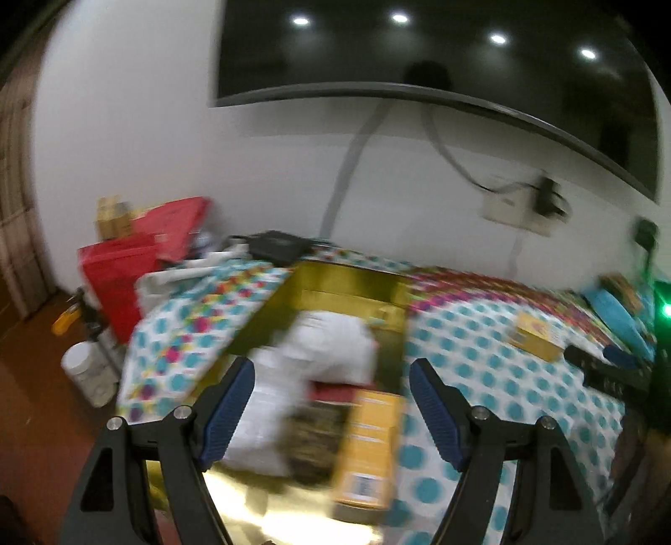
the dotted tablecloth @ 482,369 camera distance (m) ... 0.262
depth at the point at 518,174 (m) ... 0.357
the long yellow carton @ 369,449 z distance from camera (m) ... 0.136
depth to the gold box @ 348,289 (m) ... 0.370
farther item, the point at 331,195 vs the point at 534,378 ... point at 331,195
closer one (the point at 324,249, the point at 217,279) ... point at 217,279
